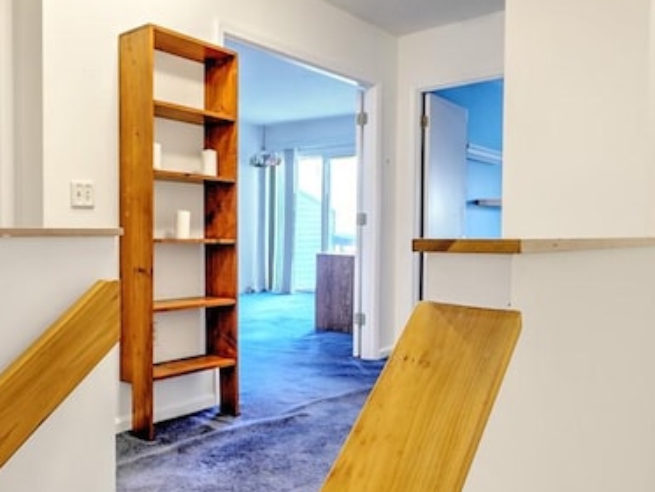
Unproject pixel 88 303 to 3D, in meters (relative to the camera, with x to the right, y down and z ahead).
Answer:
(-0.53, 0.13, 1.31)

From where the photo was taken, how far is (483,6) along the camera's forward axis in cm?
390

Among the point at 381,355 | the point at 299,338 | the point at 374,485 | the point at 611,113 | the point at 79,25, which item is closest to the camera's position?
the point at 374,485

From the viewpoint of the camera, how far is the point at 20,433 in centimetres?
116

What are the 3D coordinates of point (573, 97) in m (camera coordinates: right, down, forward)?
(1.20, -0.73, 3.16)

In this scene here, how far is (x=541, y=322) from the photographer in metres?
0.94

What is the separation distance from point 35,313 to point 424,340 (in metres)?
0.83

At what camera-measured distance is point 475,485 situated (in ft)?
2.70

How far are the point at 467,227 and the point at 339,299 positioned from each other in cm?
132

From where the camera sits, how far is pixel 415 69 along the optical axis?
4.39m

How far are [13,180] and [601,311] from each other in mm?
2194

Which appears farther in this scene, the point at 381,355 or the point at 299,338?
the point at 299,338

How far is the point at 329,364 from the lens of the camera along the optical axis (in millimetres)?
4196

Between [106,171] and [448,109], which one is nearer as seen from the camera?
[106,171]

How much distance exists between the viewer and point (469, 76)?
4093mm

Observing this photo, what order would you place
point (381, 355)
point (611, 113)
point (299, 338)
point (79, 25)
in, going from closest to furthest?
point (79, 25), point (611, 113), point (381, 355), point (299, 338)

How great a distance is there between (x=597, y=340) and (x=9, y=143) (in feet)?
7.36

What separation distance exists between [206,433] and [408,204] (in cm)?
233

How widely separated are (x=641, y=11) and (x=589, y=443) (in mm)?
2512

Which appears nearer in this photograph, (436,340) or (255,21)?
(436,340)

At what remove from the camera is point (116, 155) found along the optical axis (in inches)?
101

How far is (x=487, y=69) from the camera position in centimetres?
403

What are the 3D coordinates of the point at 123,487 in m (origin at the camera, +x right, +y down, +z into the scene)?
(-0.69, 0.82, 2.01)
